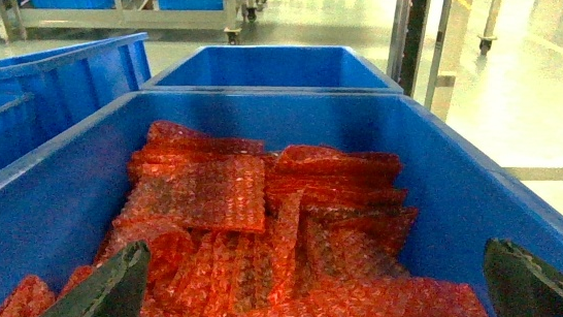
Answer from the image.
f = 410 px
> How big is the sideways gap from the hand to the large blue bin located at (36, 218), and which way? No need to be exact.
Left: 18 cm
> How far should the end effector advance along its axis to be level with the large blue bin located at (36, 218)? No need to be exact.
Roughly 16 cm
